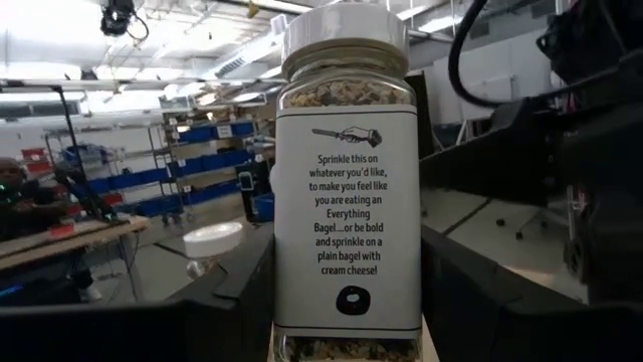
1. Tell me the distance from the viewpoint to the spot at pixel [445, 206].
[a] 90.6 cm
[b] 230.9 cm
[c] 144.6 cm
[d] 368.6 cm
[d]
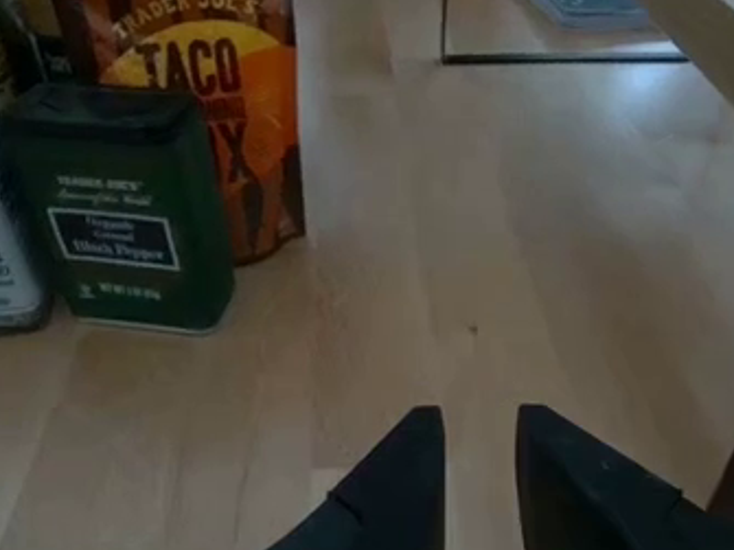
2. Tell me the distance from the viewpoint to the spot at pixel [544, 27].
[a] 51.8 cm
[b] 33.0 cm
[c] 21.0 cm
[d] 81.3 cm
[a]
